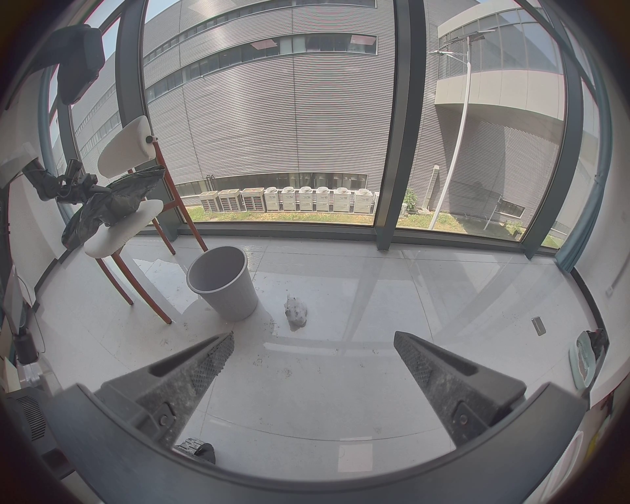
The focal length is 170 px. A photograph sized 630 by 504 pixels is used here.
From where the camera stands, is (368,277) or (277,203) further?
(277,203)

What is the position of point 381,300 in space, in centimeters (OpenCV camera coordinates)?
(29.1, 20.7, 69.3)

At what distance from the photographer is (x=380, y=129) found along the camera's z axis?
0.674 meters

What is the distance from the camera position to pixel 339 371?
1.625 ft

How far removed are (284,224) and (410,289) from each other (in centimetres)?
80.0

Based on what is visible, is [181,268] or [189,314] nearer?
[189,314]

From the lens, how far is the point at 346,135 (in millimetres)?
720

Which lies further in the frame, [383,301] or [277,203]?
[277,203]

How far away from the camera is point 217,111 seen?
0.659 m

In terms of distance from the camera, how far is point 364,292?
2.399ft

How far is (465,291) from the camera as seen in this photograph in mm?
680

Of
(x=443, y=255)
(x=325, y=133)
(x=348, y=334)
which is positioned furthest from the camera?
(x=443, y=255)

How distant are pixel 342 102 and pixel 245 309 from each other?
992 mm

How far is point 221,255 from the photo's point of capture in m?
0.625

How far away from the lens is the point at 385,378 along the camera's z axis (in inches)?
18.16

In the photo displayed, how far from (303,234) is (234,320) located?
24.12 inches

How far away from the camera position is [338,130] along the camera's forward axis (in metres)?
0.711

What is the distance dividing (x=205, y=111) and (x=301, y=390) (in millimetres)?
1335

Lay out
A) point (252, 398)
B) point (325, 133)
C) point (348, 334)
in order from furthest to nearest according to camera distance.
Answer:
1. point (325, 133)
2. point (348, 334)
3. point (252, 398)

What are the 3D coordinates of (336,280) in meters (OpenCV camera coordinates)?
(0.104, 0.131, 0.788)

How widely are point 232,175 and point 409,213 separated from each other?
43.03 inches

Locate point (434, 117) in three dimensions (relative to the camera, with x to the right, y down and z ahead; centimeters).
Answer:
(58.3, -65.2, 57.6)

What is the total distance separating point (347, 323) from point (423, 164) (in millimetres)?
867
